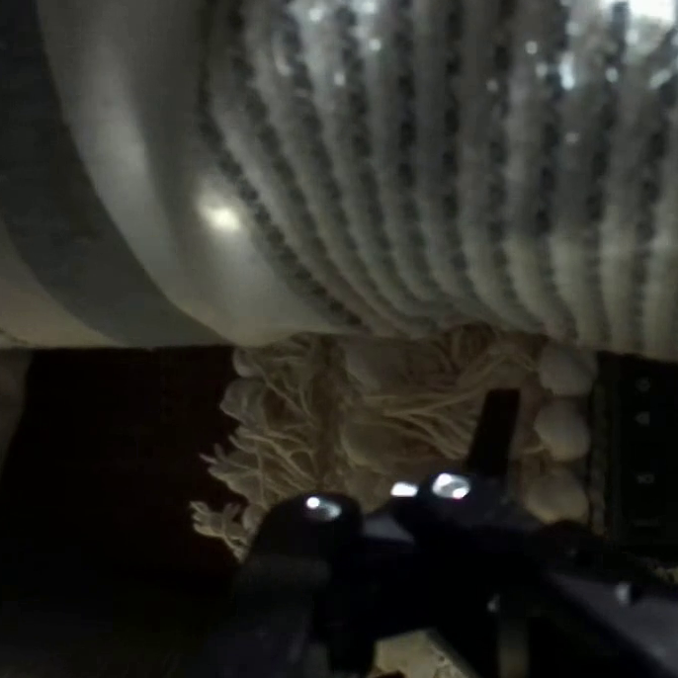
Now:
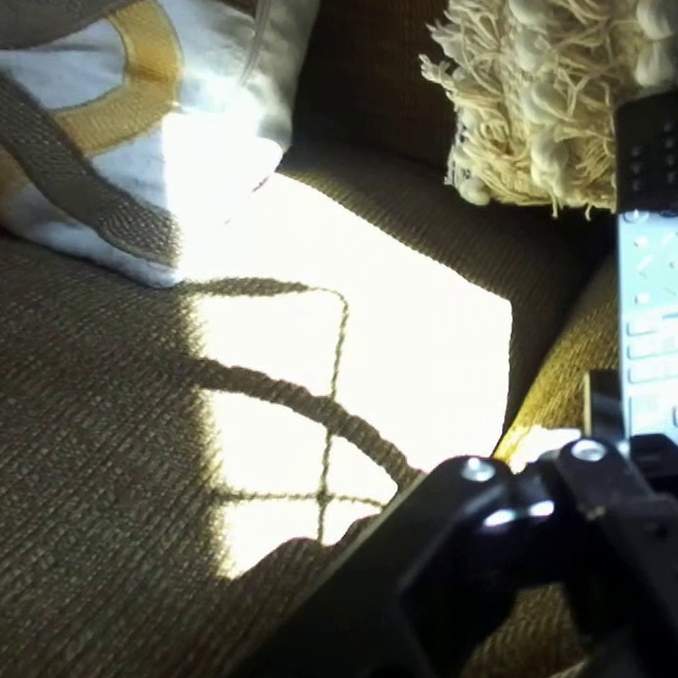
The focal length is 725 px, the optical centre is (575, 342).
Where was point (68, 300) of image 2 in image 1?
out of view
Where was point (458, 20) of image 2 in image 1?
[253, 449]
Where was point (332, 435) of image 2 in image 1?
out of view
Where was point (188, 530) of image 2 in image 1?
out of view
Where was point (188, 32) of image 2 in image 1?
out of view
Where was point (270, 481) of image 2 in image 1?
out of view
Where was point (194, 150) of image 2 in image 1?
out of view
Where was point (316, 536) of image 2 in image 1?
out of view
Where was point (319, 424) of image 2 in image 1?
out of view
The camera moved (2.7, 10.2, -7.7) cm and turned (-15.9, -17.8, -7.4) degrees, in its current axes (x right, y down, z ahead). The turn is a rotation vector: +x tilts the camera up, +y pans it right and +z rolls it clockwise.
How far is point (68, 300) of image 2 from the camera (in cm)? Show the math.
Match in image 1: out of view, so can't triangulate
Depth ≈ 26.1 cm
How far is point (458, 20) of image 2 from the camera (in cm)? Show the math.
Match in image 1: (253, 449)
Lens distortion: small
Corrected for the turn = (253, 449) rotated by (15.9, 17.8, 7.4) degrees = (499, 220)
Shift in y = 220 − 20 = 200 px
Pixels from centre = 220 − 342 = -122 px
Depth = (focal length × move down − pixels from centre × move ahead) ÷ shift = (725 × 10.2 − (-122) × (-7.7)) ÷ 200 = (7395 − 939.4) ÷ 200 = 6455.6 ÷ 200 = 32.3 cm
